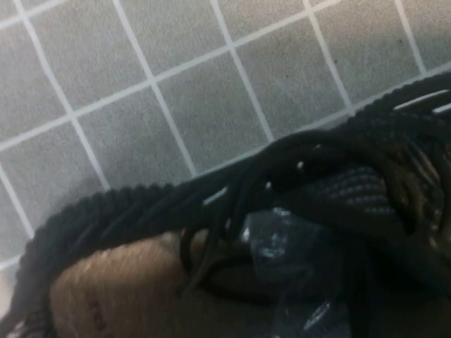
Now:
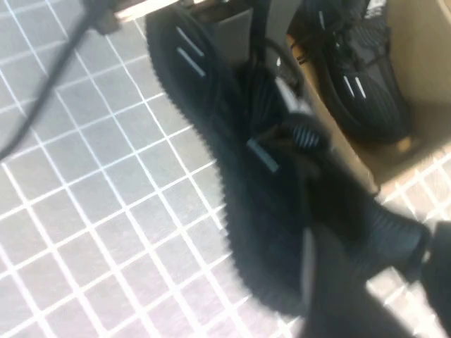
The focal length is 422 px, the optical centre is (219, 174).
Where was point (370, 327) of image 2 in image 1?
on the gripper
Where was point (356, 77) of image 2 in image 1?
out of view
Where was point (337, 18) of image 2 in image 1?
out of view
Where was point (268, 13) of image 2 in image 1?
moved
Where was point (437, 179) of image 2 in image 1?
out of view
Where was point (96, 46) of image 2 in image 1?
out of view
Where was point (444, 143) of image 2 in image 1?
out of view
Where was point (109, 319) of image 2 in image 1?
out of view
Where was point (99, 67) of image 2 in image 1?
out of view
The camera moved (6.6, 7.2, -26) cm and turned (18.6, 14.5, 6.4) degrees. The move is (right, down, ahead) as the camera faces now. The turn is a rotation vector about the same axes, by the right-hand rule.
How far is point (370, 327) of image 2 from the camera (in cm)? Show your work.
Match in image 1: it moves with the camera, so can't triangulate
Depth ~ 6.7 cm
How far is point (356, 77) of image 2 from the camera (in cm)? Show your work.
Match in image 1: out of view, so can't triangulate
Depth ~ 48.7 cm
